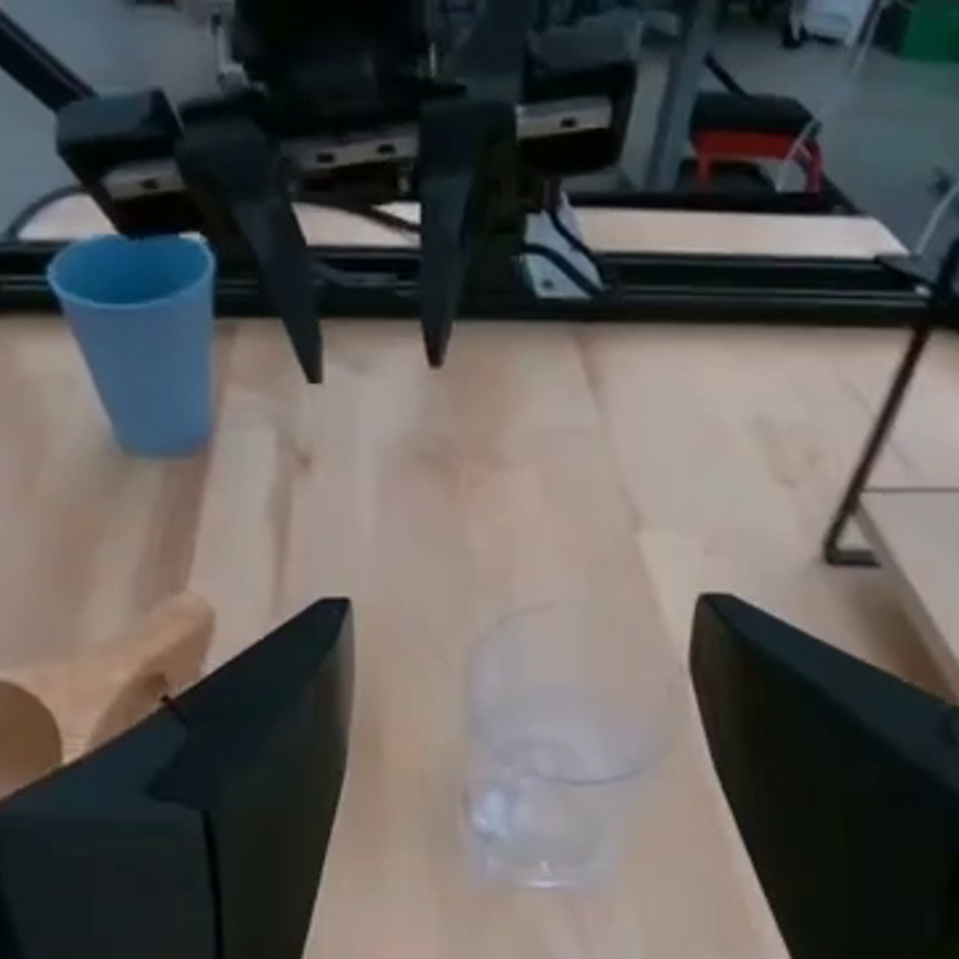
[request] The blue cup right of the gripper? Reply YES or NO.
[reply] NO
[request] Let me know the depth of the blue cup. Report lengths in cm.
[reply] ~42.1 centimetres
